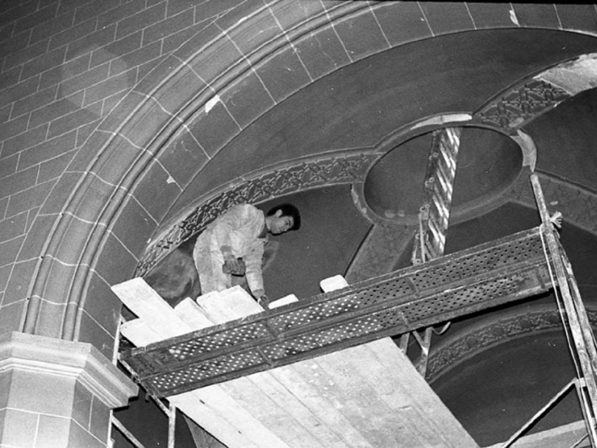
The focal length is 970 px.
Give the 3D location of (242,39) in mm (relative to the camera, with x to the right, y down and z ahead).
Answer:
(-388, -1287, 6744)

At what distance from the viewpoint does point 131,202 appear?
6401 millimetres

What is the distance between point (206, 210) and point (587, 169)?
139 inches

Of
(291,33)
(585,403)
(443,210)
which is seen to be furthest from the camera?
(443,210)

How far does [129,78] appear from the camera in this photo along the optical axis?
22.8 feet

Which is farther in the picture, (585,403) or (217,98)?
(217,98)

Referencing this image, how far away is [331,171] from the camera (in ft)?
28.3

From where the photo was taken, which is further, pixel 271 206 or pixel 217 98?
pixel 271 206

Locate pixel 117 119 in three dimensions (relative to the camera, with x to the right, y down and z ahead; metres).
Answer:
(-1.25, -0.72, 6.67)

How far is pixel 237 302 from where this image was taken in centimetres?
574

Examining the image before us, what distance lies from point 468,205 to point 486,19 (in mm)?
2997

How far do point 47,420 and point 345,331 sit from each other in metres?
1.76

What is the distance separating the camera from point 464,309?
5702 mm

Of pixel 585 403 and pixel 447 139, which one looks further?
pixel 447 139

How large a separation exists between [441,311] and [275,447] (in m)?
1.53

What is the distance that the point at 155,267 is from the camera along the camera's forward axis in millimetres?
8101

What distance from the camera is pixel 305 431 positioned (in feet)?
20.5

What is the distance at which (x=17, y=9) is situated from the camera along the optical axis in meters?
8.27

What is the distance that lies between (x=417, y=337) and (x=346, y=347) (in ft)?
3.05

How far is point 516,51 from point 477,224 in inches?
87.5

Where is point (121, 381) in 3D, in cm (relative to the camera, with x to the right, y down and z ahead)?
(-106, 95, 581)

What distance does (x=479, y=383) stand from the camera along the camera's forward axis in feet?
35.8

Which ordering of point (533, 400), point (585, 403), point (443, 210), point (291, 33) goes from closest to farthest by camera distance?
1. point (585, 403)
2. point (291, 33)
3. point (443, 210)
4. point (533, 400)
